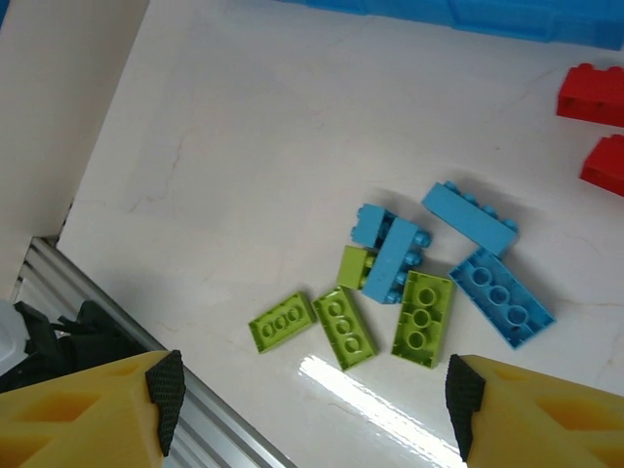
Width of the blue brick located at (x=512, y=309) please. I need it in centimetres.
Maybe 3.1 centimeters.
Estimate the real-world distance between the red lego located at (x=590, y=93) and the blue brick located at (x=512, y=309). I need it in centimetres.
It's about 14.2 centimeters.
How far is the red lego located at (x=590, y=93) from where the picture was taken in centimetres?
Maybe 23.3 centimeters.
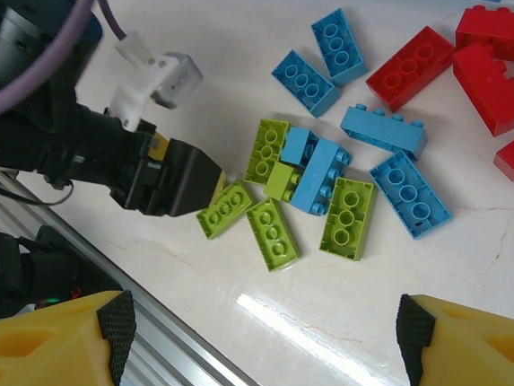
Width of the blue lego located at (x=421, y=210) please. I need it in centimetres.
Maybe 3.1 centimeters.
Estimate the real-world distance between the light blue brick located at (x=373, y=128) and the blue lego located at (x=421, y=210). I need it in centimetres.
It's about 7.3 centimeters.
How far is the blue lego located at (x=421, y=210) from where the picture was taken in centimetres?
Maybe 26.8 centimeters.
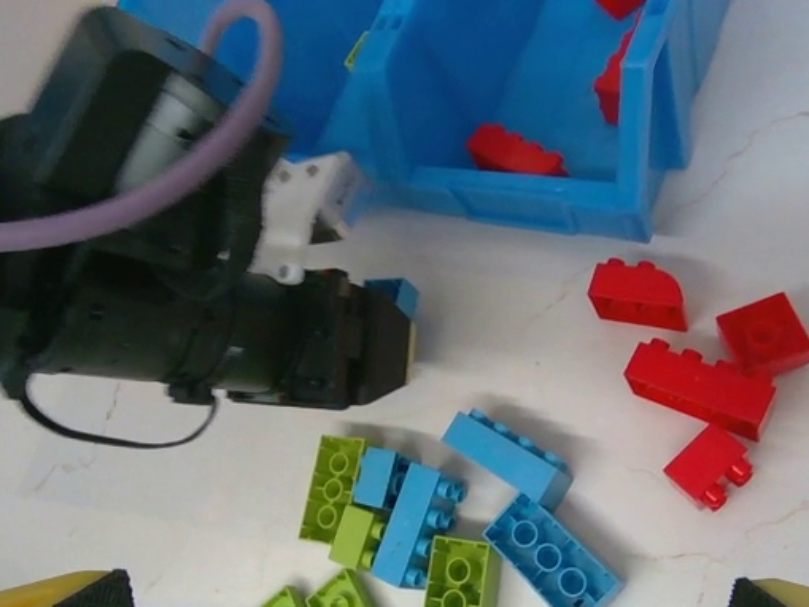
Width of the red lego located at (x=641, y=294) please. I need it in centimetres.
Maybe 3.2 centimeters.
Estimate the real-world distance between the blue brick located at (x=568, y=576) and the red lego located at (x=641, y=294). I need it in centimetres.
It's about 14.3 centimeters.
How far is the blue brick located at (x=568, y=576) from where the picture was taken in centimetres?
Maybe 29.7 centimeters.
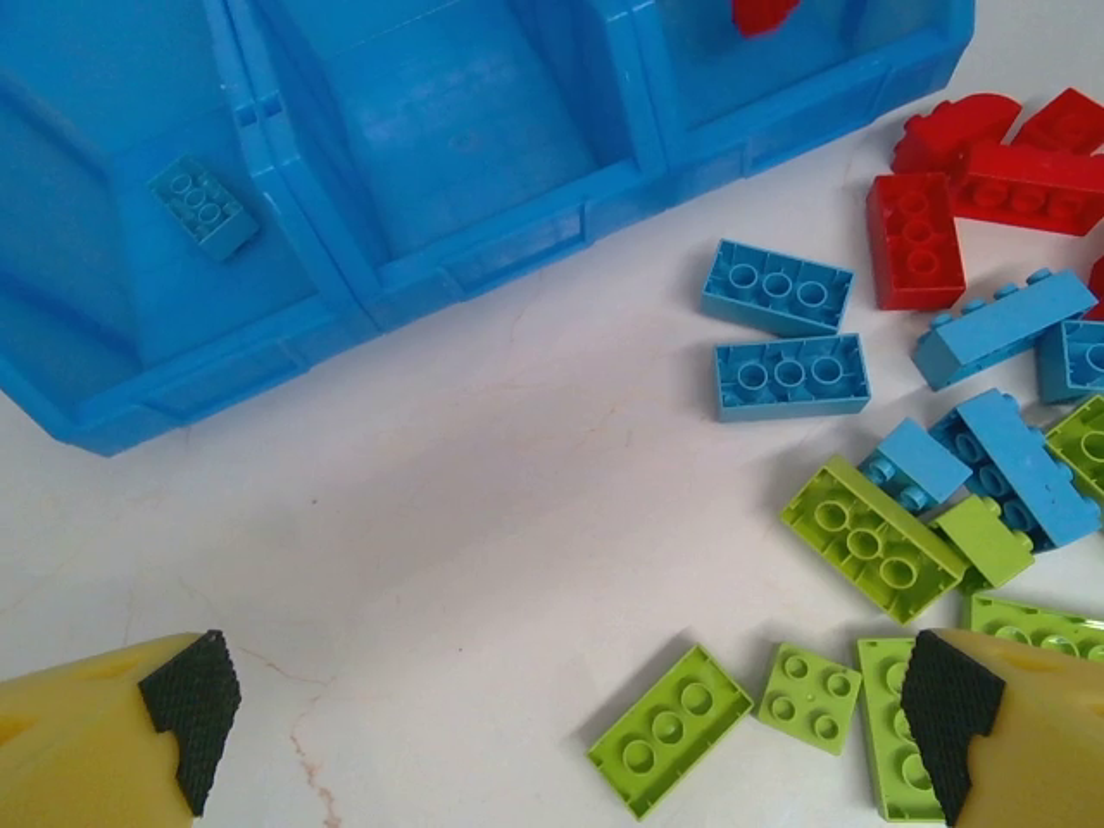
Width of the studs-up lime brick located at (x=696, y=702) please. I need it in centimetres.
Maybe 3.1 centimeters.
Estimate the real-world distance between the blue brick located at (x=780, y=294) and the studs-up lime brick located at (x=696, y=702). I need it in centimetres.
It's about 18.8 centimeters.
How far is the blue brick located at (x=780, y=294) from where the picture was taken in centimetres?
Maybe 32.3 centimeters.
